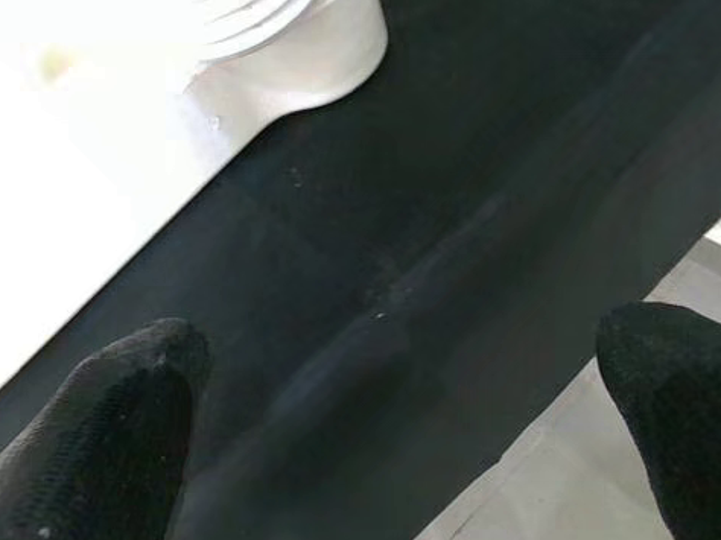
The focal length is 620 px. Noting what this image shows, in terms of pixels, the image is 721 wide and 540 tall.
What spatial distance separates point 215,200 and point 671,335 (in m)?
0.211

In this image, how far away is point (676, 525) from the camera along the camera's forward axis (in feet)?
0.267

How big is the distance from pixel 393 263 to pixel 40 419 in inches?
6.46

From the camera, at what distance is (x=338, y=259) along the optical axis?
23.6 centimetres

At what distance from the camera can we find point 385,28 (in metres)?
0.267

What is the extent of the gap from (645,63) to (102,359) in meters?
0.231

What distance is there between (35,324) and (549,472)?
68.4 cm

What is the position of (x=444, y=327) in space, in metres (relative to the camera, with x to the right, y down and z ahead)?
(0.031, 0.021, 0.229)

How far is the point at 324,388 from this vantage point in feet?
0.714

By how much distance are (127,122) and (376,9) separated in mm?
106

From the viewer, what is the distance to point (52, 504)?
0.061m

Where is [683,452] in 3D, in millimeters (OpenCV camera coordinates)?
(40, 23, 78)

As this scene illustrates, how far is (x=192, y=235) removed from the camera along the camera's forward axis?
10.16 inches

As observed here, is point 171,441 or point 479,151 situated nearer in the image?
point 171,441

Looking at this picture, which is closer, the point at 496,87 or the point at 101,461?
the point at 101,461

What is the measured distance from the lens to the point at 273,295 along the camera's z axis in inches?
9.26

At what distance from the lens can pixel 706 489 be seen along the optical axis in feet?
0.244

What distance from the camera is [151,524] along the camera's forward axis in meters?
0.076

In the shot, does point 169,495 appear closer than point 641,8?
Yes

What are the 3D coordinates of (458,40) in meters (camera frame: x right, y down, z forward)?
(0.043, -0.100, 0.272)
